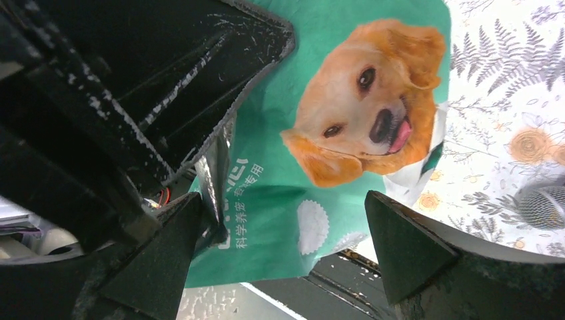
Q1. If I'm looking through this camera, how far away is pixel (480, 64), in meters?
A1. Roughly 0.386 meters from the viewpoint.

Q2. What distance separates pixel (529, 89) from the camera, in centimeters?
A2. That's 36.9 centimeters.

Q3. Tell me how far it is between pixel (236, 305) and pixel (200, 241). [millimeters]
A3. My estimate is 403 millimeters.

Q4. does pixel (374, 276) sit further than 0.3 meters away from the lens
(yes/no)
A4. yes

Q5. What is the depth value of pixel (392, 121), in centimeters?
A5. Estimated at 18.3 centimeters.

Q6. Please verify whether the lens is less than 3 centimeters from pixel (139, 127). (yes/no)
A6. no

